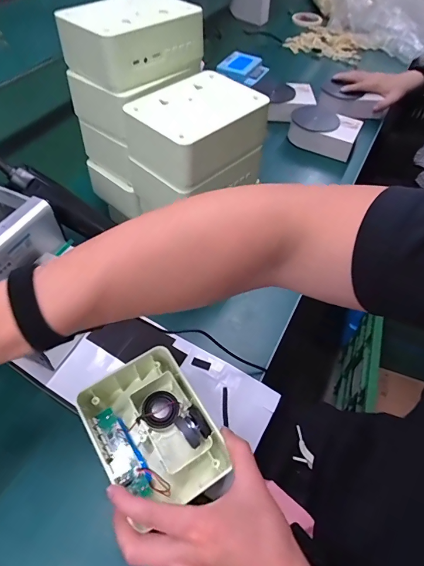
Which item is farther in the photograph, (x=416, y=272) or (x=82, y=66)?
(x=82, y=66)

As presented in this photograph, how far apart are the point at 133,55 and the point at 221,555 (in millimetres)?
467

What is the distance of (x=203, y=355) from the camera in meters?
0.457

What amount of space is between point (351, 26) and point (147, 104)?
103.9 cm

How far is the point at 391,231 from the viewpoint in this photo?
23.5cm

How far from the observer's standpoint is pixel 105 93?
402 millimetres

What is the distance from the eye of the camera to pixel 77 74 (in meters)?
0.420

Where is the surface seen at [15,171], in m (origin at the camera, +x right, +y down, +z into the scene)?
(-0.225, -0.127, 0.420)

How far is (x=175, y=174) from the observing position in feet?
1.269

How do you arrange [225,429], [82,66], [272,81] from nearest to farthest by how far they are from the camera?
[225,429] → [82,66] → [272,81]

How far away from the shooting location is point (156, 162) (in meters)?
0.401

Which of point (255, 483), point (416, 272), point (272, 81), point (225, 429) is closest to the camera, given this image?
point (416, 272)

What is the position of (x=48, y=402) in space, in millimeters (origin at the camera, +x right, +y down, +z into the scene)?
(-181, 132, 408)

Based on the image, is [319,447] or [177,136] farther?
[319,447]

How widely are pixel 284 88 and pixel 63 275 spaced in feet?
2.445

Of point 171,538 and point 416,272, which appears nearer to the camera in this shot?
point 416,272

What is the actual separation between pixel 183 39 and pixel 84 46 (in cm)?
11.3

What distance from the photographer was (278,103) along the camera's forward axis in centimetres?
79.5

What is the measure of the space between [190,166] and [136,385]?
0.806ft

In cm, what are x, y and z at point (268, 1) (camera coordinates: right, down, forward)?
(17.3, -86.2, 112.4)

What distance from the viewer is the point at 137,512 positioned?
293 millimetres

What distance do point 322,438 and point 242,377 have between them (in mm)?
162

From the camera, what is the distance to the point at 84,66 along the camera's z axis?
40.6 cm
